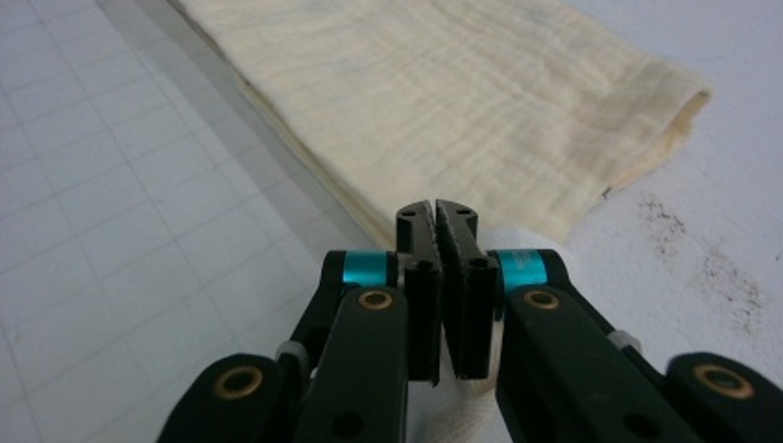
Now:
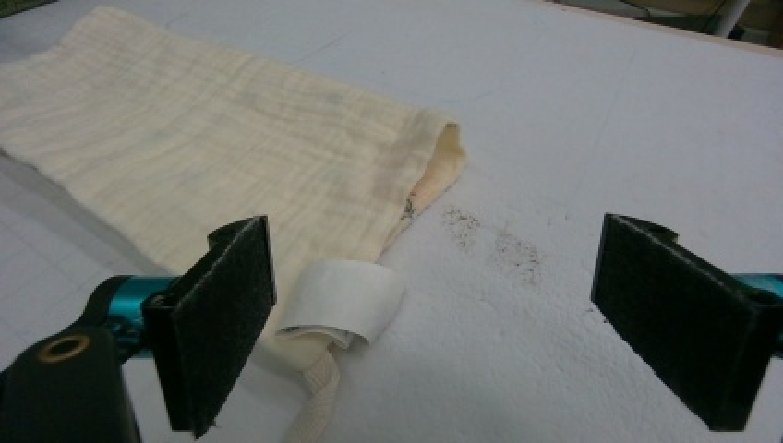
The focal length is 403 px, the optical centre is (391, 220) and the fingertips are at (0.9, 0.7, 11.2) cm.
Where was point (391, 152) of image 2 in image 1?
[599, 107]
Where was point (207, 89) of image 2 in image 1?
out of view
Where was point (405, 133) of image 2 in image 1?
[624, 87]
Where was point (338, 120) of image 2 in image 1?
[538, 46]
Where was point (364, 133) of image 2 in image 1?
[569, 73]
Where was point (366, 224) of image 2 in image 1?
[558, 193]
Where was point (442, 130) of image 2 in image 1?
[691, 97]
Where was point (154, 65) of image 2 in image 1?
out of view
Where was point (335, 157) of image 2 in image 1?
[523, 93]
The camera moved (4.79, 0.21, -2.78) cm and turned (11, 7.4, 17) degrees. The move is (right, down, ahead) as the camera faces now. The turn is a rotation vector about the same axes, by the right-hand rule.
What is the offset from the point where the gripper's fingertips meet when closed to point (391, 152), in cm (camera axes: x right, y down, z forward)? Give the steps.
Match in image 1: (599, 107)
Lens distortion: small
Corrected for the turn = (599, 107) rotated by (-11, -7.4, -17) degrees = (503, 147)
Parallax in x = 503 - 391 = 112 px
Pixels from centre = 503 - 391 = 112 px
Depth = (focal length × move right - pixels from centre × move ahead) / parallax = (403 × 4.79 - 112 × (-2.78)) / 112 = (1930.37 - (-311.36)) / 112 = 2241.73 / 112 = 20.0 cm
Right of the camera = (x - centre x) × depth / focal length = (391 - 391) × 20.0 / 403 = 0.0 cm
Down from the camera = (y - centre y) × depth / focal length = (152 - 220) × 20.0 / 403 = -3.4 cm
Offset = (right, down, depth) - fingertips = (0.0, -3.4, 20.0) - (0.9, 0.7, 11.2) = (-0.9, -4.1, 8.8) cm
Between the fingers? no
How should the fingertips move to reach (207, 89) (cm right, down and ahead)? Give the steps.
Match in image 1: out of view, so can't triangulate
Depth ≈ 24.1 cm
Right of the camera = (x - centre x) × depth / focal length = (207 - 391) × 24.1 / 403 = -11.0 cm
Down from the camera = (y - centre y) × depth / focal length = (89 - 220) × 24.1 / 403 = -7.8 cm
Offset = (right, down, depth) - fingertips = (-11.0, -7.8, 24.1) - (0.9, 0.7, 11.2) = (-11.9, -8.5, 12.9) cm
Between the fingers? no
